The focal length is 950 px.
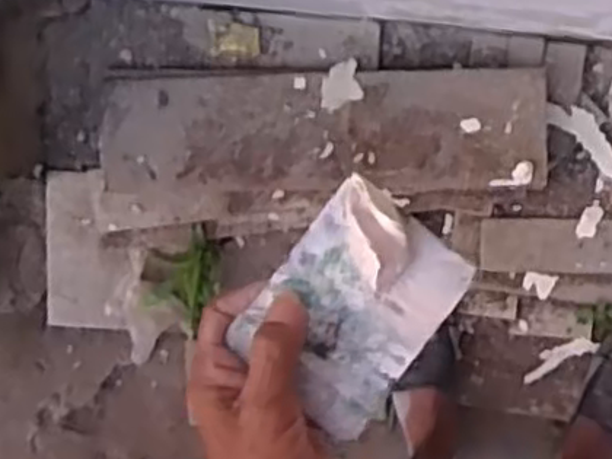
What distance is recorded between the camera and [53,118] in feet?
4.693

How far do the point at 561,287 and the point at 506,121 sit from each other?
26.2 centimetres

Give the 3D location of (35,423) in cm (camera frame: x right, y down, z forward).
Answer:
(-42.3, 30.6, 153.6)

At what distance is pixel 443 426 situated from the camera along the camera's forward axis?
4.358 ft

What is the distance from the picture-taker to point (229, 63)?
1338 millimetres

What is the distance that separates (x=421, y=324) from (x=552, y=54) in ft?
2.984

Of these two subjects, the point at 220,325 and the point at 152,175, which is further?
the point at 152,175

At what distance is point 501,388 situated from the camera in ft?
4.543

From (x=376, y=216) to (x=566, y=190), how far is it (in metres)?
0.915

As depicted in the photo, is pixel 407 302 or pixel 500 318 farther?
pixel 500 318

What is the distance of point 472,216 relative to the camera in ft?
4.361

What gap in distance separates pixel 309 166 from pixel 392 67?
0.589 ft

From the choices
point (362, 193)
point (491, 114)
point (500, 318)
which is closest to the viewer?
point (362, 193)

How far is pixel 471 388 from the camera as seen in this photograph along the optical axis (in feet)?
4.551

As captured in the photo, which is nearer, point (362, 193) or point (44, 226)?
point (362, 193)

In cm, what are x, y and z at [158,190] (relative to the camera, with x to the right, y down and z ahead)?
(-20.3, -5.4, 135.2)

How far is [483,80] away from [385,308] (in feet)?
2.731

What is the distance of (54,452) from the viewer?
5.025 ft

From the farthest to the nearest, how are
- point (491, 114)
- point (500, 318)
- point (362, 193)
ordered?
point (500, 318), point (491, 114), point (362, 193)

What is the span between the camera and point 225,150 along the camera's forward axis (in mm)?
1309

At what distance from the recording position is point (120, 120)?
1351 mm

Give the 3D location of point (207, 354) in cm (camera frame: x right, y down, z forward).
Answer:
(-4.7, 6.0, 46.3)

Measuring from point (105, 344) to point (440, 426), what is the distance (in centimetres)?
53.4
